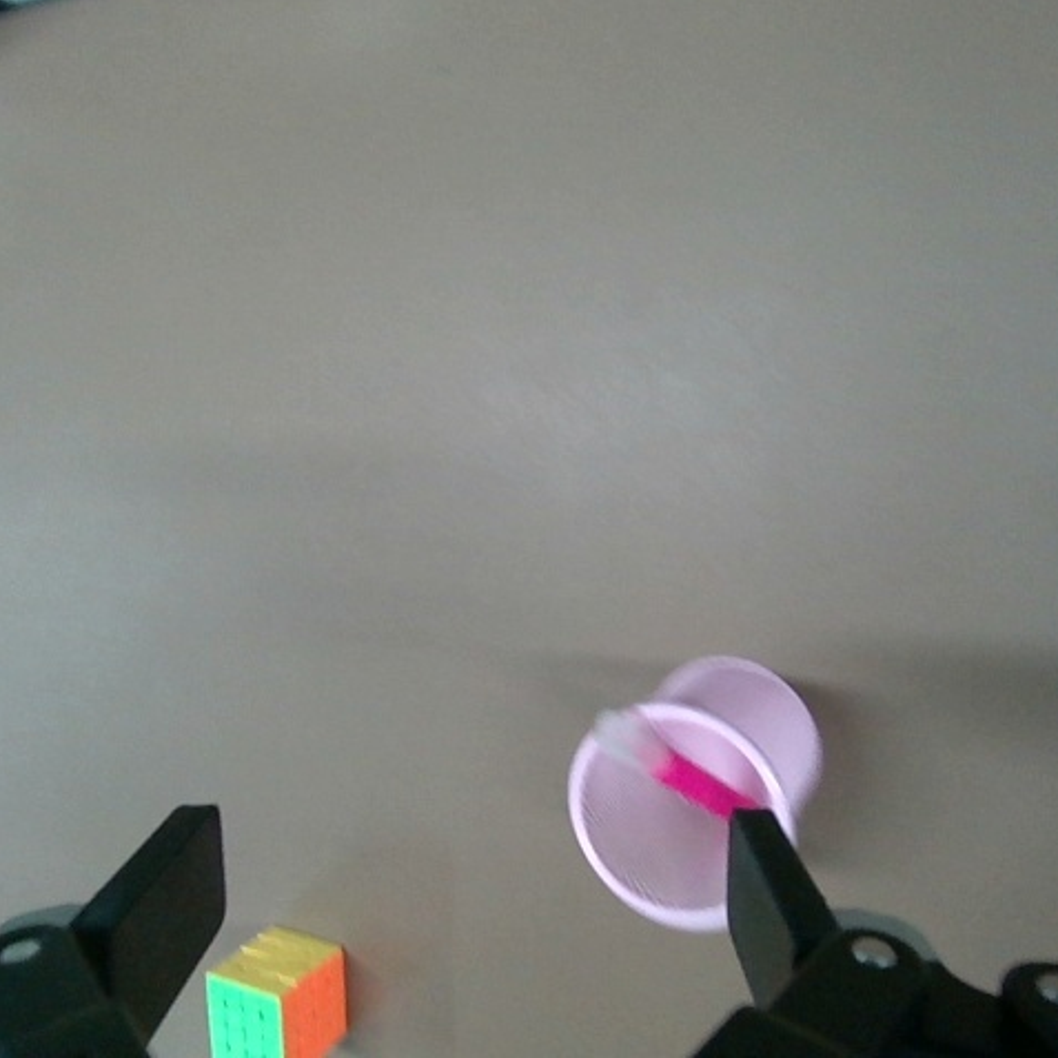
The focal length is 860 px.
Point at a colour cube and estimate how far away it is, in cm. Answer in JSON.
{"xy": [276, 994], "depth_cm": 50.7}
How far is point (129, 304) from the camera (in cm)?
58.1
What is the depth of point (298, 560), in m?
0.537
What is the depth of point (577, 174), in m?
0.432
